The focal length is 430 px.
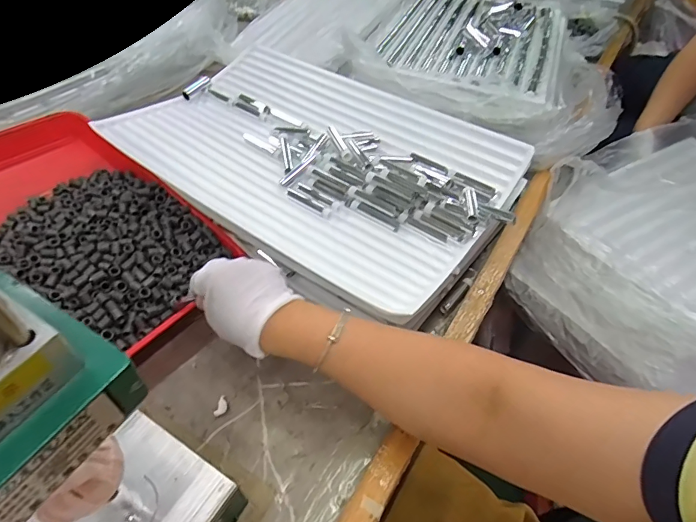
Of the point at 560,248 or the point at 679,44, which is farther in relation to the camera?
the point at 679,44

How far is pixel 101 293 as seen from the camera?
49.4 centimetres

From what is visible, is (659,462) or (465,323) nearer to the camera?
(659,462)

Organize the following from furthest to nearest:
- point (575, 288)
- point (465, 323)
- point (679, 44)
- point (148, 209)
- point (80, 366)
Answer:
point (679, 44) → point (575, 288) → point (148, 209) → point (465, 323) → point (80, 366)

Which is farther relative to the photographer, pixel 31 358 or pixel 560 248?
pixel 560 248

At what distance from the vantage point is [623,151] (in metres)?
0.816

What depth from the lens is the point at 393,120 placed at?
624 mm

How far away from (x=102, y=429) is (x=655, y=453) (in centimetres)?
27.0

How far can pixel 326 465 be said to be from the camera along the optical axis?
41.6 cm

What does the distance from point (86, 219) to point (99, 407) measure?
43.0 centimetres

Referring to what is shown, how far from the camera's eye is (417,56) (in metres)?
0.751

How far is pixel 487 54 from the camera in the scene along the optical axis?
29.96 inches

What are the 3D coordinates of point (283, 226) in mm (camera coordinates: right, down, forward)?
(-72, -38, 485)

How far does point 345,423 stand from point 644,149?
31.00 inches

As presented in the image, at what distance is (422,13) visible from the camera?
0.879 m

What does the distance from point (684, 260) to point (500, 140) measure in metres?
0.344

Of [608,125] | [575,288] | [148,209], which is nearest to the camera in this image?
[148,209]

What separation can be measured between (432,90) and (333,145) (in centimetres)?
23.6

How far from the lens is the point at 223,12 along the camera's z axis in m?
1.008

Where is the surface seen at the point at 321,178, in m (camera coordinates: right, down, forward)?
(-0.032, -0.102, 0.540)

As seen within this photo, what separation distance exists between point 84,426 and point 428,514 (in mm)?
381

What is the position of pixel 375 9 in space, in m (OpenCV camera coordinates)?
(0.062, -0.554, 0.959)

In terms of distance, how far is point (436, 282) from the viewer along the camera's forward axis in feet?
1.458
